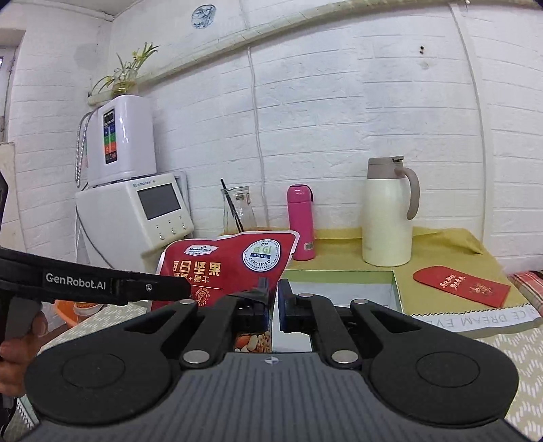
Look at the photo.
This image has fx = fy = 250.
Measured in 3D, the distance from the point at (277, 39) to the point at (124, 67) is 58.8 cm.
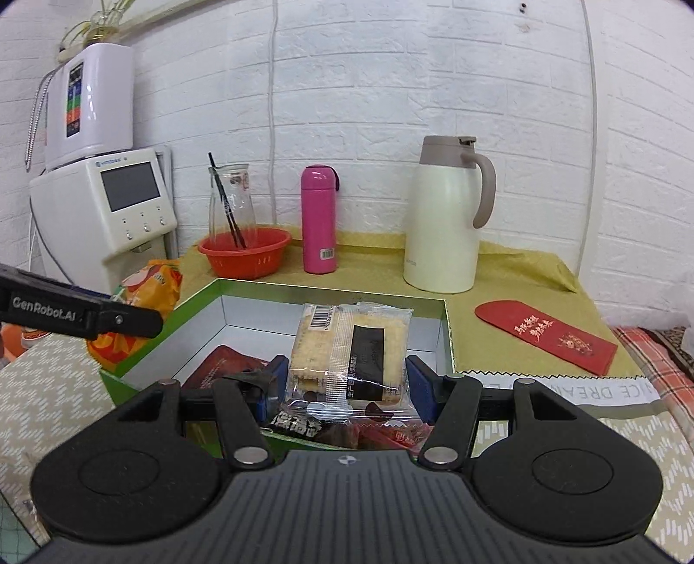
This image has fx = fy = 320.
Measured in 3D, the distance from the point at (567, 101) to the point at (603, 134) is 10.0 cm.
